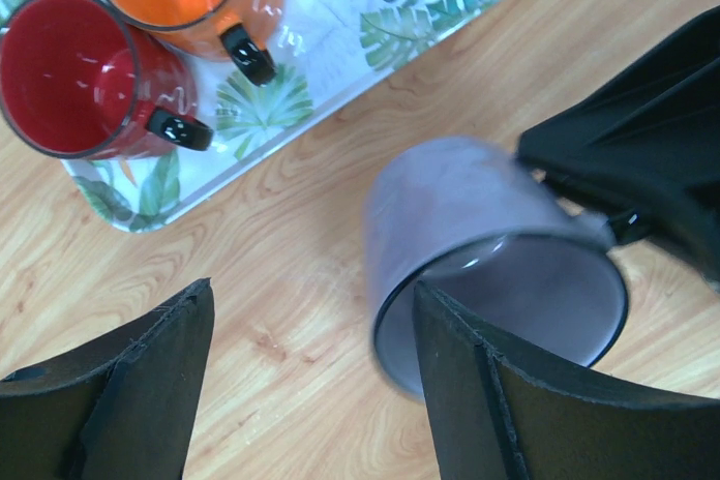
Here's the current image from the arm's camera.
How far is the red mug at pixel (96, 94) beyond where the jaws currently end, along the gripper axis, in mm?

About 192 mm along the axis.

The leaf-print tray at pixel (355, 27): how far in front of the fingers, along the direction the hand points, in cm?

21.1 cm in the pointing direction.

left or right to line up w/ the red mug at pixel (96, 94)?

Left, that's it.

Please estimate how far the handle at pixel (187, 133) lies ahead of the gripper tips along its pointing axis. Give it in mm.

About 115 mm, forward only.

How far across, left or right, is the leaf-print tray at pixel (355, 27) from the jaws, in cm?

2.6 cm right or so.

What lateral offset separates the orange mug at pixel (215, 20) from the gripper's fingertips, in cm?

My estimate is 5.0 cm left.

